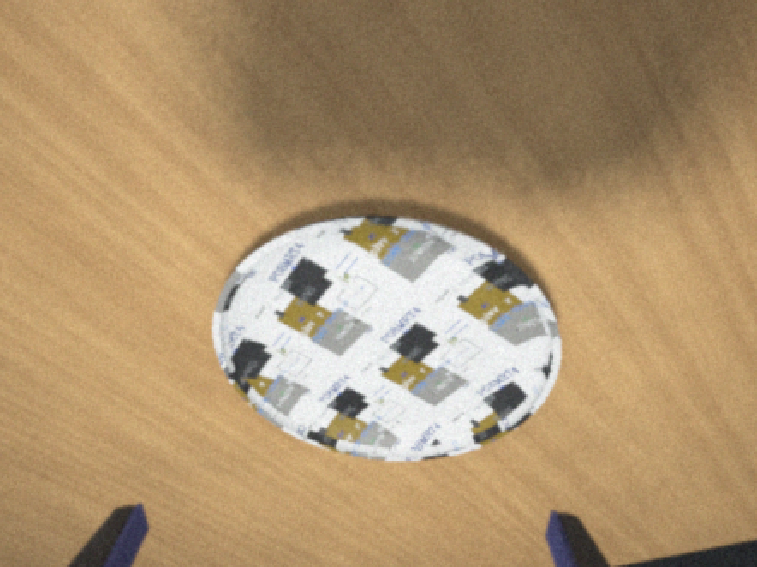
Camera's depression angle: 51°
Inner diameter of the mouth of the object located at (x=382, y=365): 156 mm
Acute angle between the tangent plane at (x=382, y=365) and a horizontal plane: 0°
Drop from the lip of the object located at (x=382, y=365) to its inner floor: 11 mm
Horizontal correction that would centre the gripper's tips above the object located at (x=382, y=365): 83 mm
